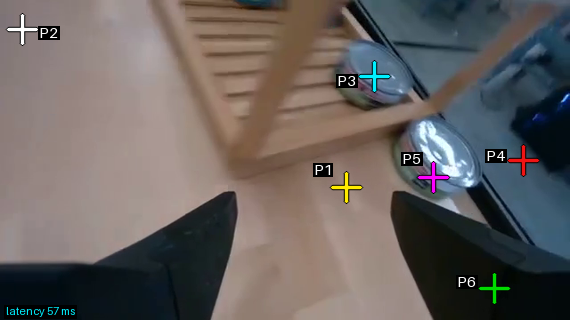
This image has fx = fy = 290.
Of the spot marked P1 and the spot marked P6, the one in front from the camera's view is the spot marked P6.
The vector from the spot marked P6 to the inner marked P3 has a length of 283 mm.
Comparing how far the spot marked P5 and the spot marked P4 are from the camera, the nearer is the spot marked P5.
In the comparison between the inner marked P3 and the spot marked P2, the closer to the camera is the spot marked P2.
